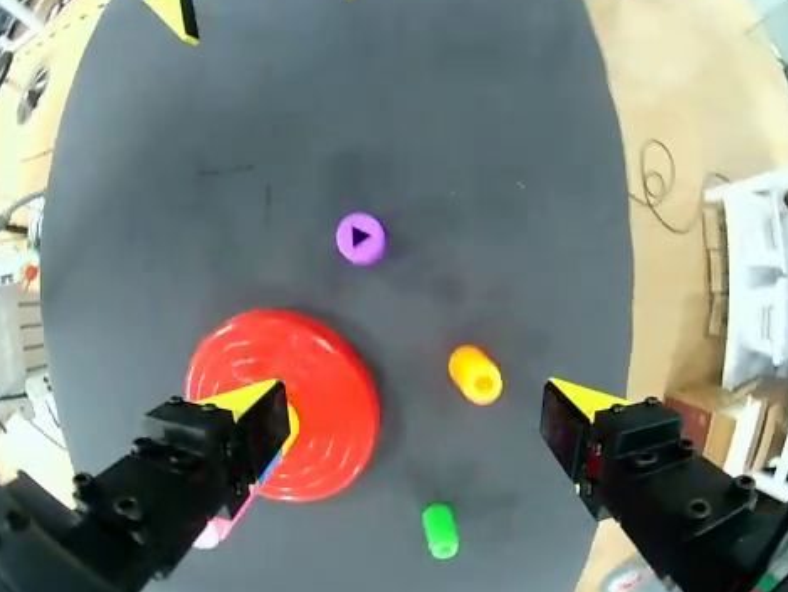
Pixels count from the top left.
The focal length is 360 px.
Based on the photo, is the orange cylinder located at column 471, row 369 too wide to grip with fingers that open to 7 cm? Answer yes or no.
no
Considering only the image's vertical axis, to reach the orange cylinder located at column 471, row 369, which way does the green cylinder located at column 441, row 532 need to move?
up
